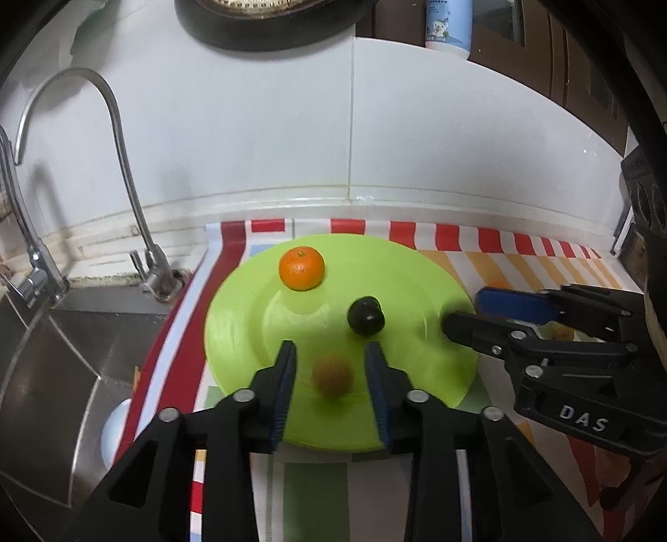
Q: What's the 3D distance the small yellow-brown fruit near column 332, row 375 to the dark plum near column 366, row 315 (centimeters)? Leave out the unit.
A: 4.9
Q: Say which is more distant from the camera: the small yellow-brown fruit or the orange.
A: orange
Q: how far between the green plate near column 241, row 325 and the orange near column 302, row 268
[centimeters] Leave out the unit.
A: 6.9
